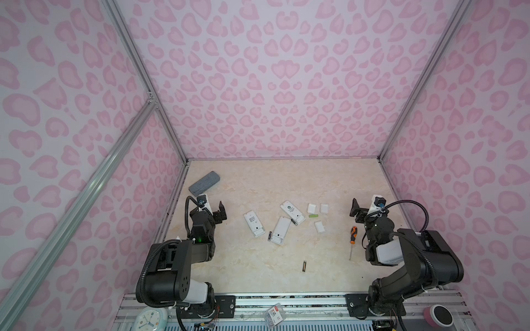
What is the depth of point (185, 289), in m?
0.455
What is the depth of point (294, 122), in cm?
108.2
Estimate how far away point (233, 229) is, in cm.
94.4
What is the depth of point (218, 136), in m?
1.138
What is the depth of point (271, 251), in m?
0.877
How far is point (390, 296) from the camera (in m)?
0.614
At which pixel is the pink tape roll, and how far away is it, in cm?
(438, 315), 68.8 cm
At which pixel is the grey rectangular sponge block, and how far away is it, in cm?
(210, 179), 108.9 cm
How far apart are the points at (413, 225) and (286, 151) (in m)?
0.752
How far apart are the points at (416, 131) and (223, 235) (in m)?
1.035
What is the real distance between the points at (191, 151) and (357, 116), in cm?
93.8
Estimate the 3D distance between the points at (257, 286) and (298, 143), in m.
0.755
